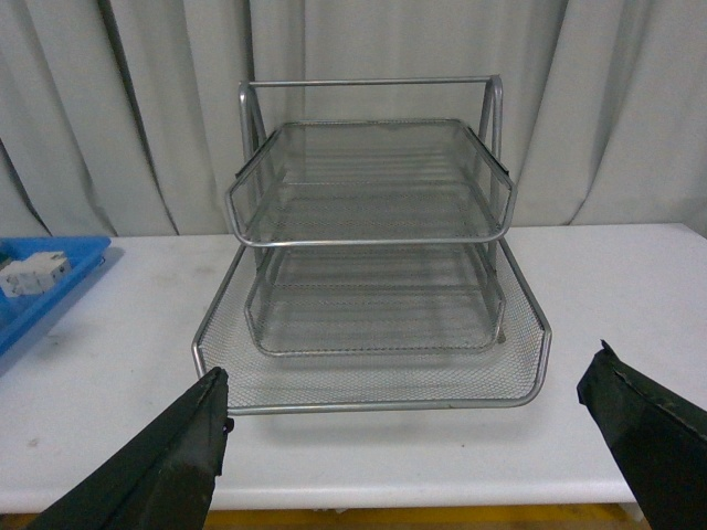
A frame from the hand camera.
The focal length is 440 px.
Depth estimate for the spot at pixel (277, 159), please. 66.4 centimetres.
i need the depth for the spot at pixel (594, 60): 57.7 centimetres.
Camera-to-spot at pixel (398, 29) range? 57.2 centimetres.
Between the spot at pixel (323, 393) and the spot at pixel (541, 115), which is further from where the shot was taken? The spot at pixel (541, 115).
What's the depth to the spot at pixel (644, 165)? 64.7 centimetres.
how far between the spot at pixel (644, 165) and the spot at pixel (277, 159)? 54.7 centimetres.
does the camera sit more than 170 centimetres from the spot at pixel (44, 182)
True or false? False.
